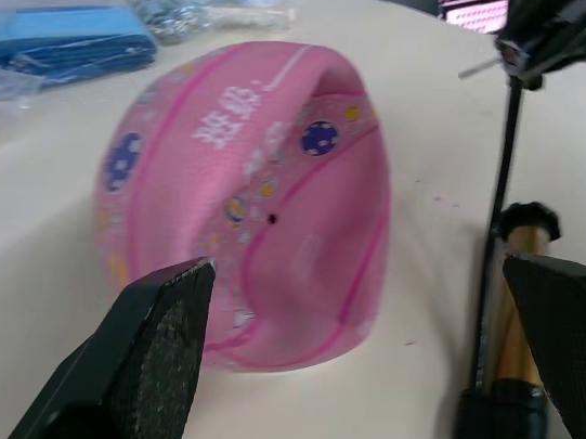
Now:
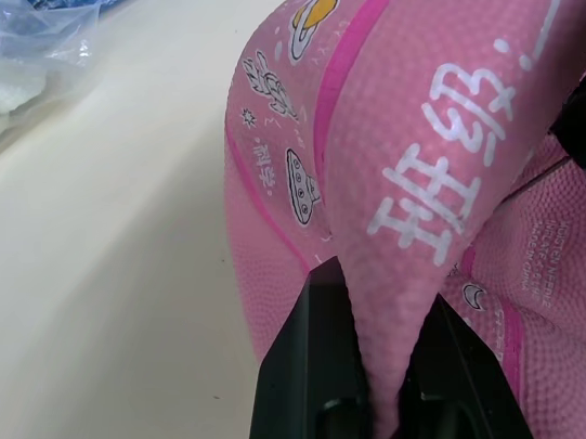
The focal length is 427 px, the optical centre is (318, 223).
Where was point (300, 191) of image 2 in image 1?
hidden
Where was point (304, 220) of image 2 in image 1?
hidden
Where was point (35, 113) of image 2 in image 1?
out of view
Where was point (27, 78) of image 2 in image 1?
out of view
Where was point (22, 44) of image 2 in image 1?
out of view
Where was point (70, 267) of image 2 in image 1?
out of view
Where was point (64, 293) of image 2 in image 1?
out of view
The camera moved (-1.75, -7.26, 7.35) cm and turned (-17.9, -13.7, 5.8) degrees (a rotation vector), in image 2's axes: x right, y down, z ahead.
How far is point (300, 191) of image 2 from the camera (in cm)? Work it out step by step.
In image 1: hidden, so can't triangulate
Depth ≈ 12.0 cm
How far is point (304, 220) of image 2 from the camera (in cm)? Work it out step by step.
In image 1: hidden, so can't triangulate
Depth ≈ 12.2 cm
